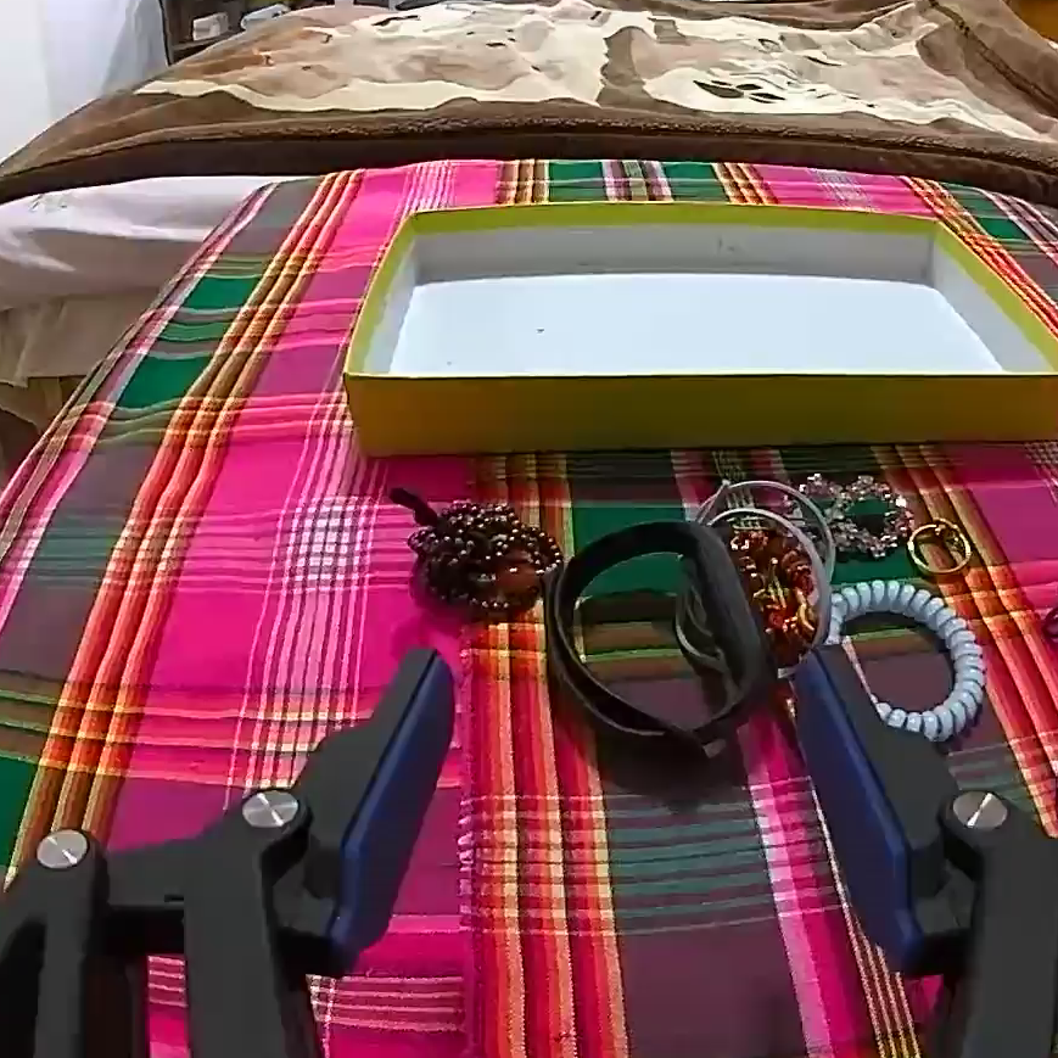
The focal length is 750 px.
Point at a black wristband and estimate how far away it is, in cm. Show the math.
Location: (709, 563)
Edges: (562, 685), (752, 605)
Span in pixels = √((752 − 562)² + (685 − 605)²) = 206 px
Actual span ≈ 5.1 cm
Distance = focal length × actual span ÷ span in pixels = 750 × 5.1 ÷ 206 = 18.6 cm
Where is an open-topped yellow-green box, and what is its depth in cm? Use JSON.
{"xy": [541, 326], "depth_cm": 32.1}
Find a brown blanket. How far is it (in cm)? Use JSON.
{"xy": [912, 78], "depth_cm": 117.9}
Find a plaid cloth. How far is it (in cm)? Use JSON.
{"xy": [621, 991], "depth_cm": 13.1}
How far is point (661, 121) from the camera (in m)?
0.62
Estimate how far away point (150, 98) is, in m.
0.71
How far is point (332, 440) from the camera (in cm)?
26.2
